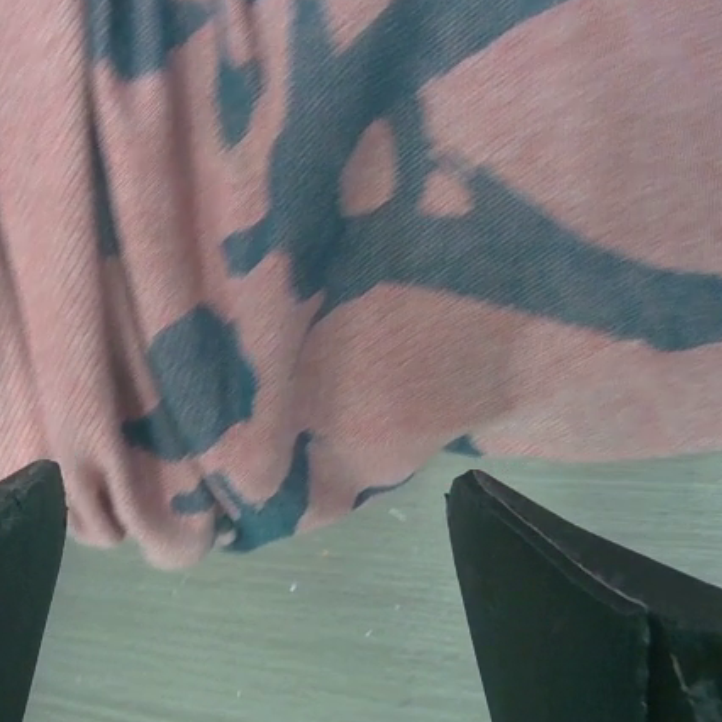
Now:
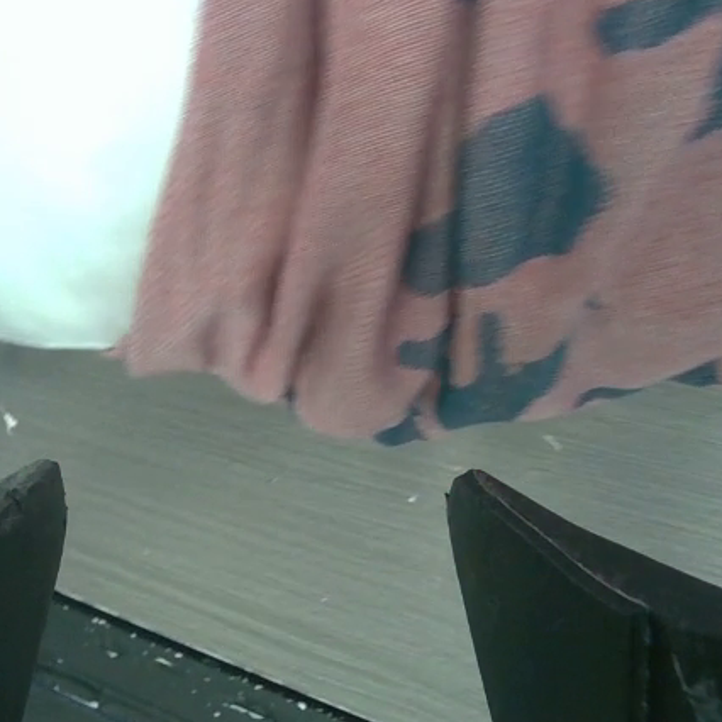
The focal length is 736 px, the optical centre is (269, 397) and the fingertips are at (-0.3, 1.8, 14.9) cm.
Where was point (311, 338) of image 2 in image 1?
[107, 501]
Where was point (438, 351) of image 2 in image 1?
[205, 497]
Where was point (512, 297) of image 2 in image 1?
[226, 457]
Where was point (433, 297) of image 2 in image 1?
[178, 462]
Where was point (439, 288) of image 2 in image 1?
[179, 456]
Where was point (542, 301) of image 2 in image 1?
[247, 457]
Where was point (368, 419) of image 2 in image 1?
[173, 557]
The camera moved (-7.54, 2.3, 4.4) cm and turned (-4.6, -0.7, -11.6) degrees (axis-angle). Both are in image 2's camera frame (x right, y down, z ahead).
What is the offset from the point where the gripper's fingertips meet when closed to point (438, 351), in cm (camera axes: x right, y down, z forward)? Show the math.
Match in image 1: (205, 497)
Lens distortion: small
With the camera's turn undone = (205, 497) rotated by (4.6, 0.7, 11.6) degrees = (202, 424)
Parallax in x = 202 − 438 = -236 px
Pixels from centre = 202 − 269 = -67 px
Depth = (focal length × move right − pixels from centre × move ahead) ÷ parallax = (736 × (-7.54) − (-67) × 4.4) ÷ (-236) = (-5549.44 − (-294.8)) ÷ (-236) = -5254.64 ÷ (-236) = 22.3 cm
Right of the camera = (x − centre x) × depth ÷ focal length = (438 − 269) × 22.3 ÷ 736 = 5.1 cm
Down from the camera = (y − centre y) × depth ÷ focal length = (351 − 397) × 22.3 ÷ 736 = -1.4 cm
From the fingertips = (right, down, depth) − fingertips = (5.1, -1.4, 22.3) − (-0.3, 1.8, 14.9) = (5.4, -3.2, 7.4) cm
Between the fingers? no
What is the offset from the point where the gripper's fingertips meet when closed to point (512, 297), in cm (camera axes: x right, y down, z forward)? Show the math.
Match in image 1: (226, 457)
Lens distortion: small
With the camera's turn undone = (226, 457) rotated by (4.6, 0.7, 11.6) degrees = (230, 389)
Parallax in x = 230 − 512 = -282 px
Pixels from centre = 230 − 269 = -39 px
Depth = (focal length × move right − pixels from centre × move ahead) ÷ parallax = (736 × (-7.54) − (-39) × 4.4) ÷ (-282) = (-5549.44 − (-171.6)) ÷ (-282) = -5377.84 ÷ (-282) = 19.1 cm
Right of the camera = (x − centre x) × depth ÷ focal length = (512 − 269) × 19.1 ÷ 736 = 6.3 cm
Down from the camera = (y − centre y) × depth ÷ focal length = (297 − 397) × 19.1 ÷ 736 = -2.6 cm
From the fingertips = (right, down, depth) − fingertips = (6.3, -2.6, 19.1) − (-0.3, 1.8, 14.9) = (6.6, -4.4, 4.2) cm
Between the fingers? no
